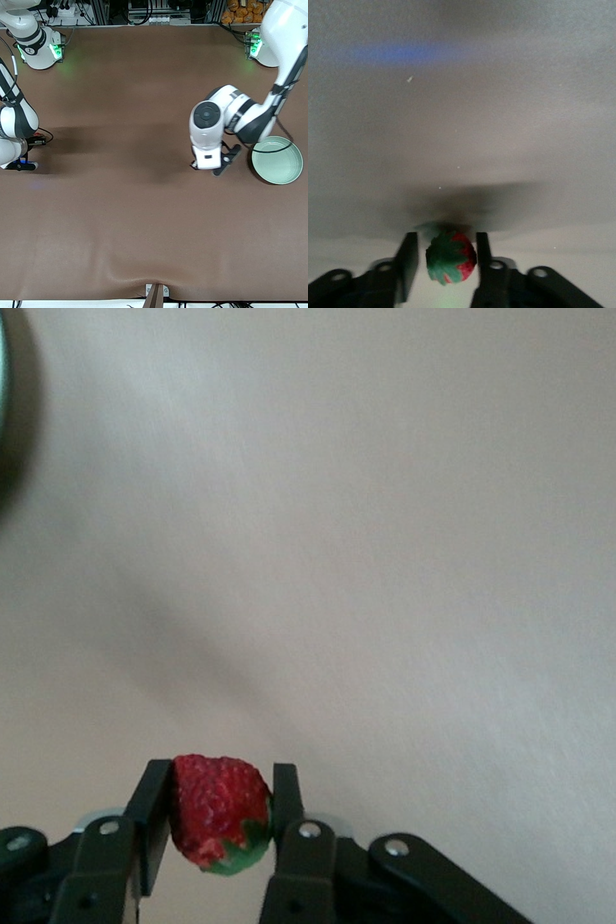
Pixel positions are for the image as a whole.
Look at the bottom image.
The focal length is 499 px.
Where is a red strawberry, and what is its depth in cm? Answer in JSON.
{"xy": [219, 813], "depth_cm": 13.9}
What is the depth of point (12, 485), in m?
0.26
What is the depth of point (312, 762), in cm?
24.6
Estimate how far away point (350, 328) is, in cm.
23.6
